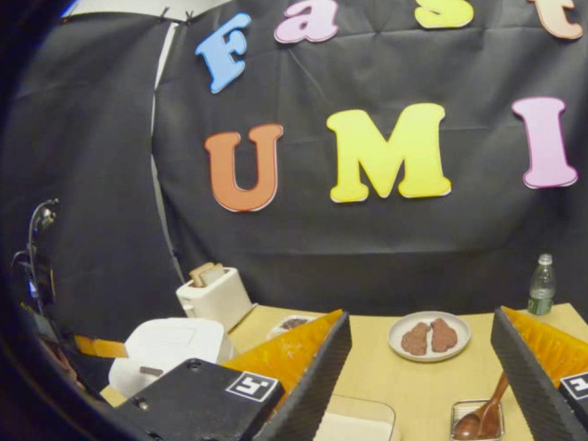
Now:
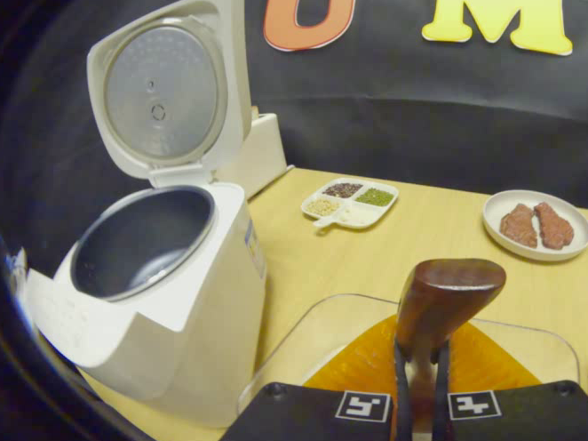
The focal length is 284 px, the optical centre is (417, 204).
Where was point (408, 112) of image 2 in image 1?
[331, 261]
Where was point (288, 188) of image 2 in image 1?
[255, 322]
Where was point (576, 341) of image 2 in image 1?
[445, 416]
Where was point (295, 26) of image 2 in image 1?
[235, 188]
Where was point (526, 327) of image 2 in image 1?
[409, 410]
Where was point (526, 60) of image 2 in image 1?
[415, 206]
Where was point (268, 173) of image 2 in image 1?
[239, 312]
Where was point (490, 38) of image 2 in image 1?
[383, 194]
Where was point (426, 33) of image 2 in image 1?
[334, 196]
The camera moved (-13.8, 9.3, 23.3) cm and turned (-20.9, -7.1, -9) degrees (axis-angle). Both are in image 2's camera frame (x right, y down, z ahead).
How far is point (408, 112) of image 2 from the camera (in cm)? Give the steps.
Same point in image 1: (331, 261)
Lens distortion: too large to triangulate
Depth ≈ 63.6 cm
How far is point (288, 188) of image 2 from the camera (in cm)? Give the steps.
Same point in image 1: (255, 322)
Lens distortion: too large to triangulate
Depth ≈ 59.0 cm
